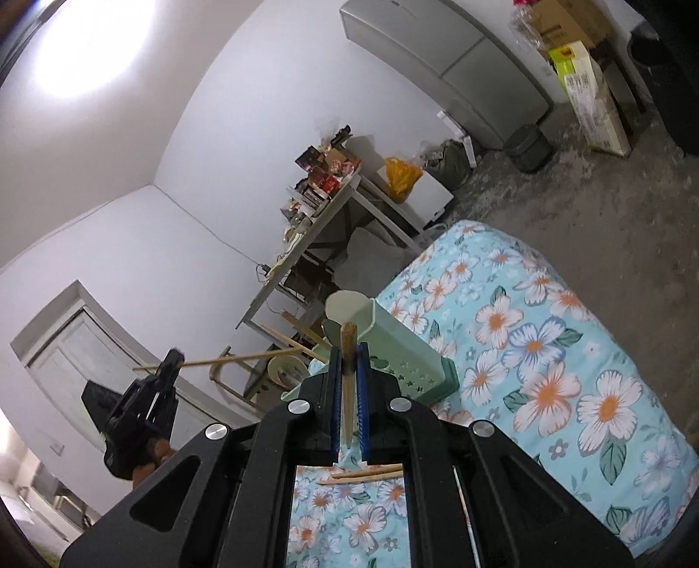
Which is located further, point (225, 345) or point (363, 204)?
point (225, 345)

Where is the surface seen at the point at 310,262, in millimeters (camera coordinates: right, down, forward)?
(-348, -254, 2622)

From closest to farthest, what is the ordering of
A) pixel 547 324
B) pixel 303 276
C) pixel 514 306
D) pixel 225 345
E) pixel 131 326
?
pixel 547 324 → pixel 514 306 → pixel 131 326 → pixel 225 345 → pixel 303 276

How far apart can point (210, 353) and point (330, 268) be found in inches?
47.88

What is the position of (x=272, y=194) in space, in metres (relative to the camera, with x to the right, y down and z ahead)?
(-0.739, -0.945, 2.525)

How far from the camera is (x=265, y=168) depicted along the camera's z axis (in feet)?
7.85

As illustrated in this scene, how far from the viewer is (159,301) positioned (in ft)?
6.13

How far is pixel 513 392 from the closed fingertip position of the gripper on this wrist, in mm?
197

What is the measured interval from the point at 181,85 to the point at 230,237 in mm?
1866

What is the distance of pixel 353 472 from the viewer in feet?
1.03

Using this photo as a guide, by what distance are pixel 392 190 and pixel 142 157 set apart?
266.4 centimetres

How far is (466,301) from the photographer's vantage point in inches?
14.06

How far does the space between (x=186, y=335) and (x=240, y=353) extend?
0.49 m

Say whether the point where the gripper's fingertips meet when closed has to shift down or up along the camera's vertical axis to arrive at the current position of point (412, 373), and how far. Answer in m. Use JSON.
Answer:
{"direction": "down", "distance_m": 0.060}

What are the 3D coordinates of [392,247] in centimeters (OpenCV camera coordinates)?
(32.1, -28.9, 186.2)

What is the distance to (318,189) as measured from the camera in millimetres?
1681

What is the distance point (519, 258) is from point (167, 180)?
3512 mm

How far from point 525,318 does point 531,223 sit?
106.6 cm

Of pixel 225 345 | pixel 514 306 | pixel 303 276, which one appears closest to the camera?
pixel 514 306

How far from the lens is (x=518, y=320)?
0.26m

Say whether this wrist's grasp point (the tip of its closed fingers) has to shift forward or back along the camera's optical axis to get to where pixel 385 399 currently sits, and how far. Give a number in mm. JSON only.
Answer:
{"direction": "back", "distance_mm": 43}

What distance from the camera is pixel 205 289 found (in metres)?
2.30

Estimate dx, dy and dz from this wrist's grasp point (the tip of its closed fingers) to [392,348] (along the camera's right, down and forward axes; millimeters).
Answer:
(47, 25, 142)

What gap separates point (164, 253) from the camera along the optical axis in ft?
7.16

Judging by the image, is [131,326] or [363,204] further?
[131,326]

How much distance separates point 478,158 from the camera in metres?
1.93

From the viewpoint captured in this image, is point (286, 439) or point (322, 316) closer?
point (286, 439)
